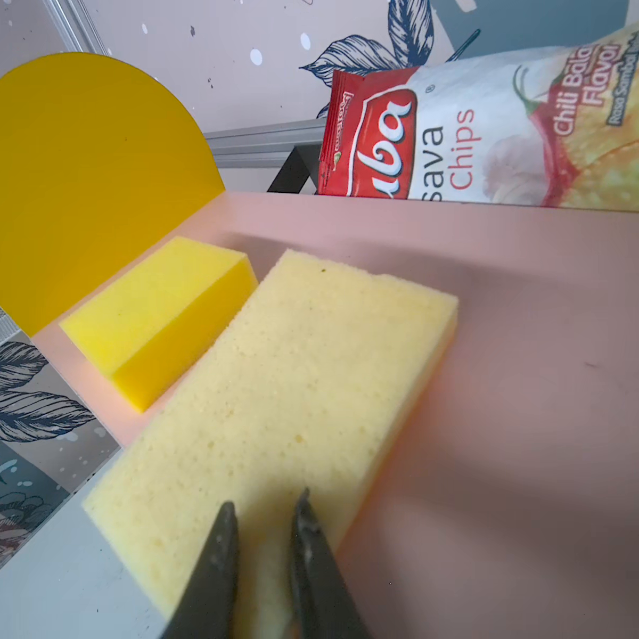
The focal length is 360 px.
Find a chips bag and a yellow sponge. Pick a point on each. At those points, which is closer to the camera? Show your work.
Chips bag: pixel (635, 121), depth ~ 15.3 cm
Yellow sponge: pixel (286, 411), depth ~ 11.2 cm
Depths: 11.2 < 15.3
Closer: yellow sponge
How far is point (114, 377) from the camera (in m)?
0.15
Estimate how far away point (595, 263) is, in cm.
14.2
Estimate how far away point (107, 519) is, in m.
0.11
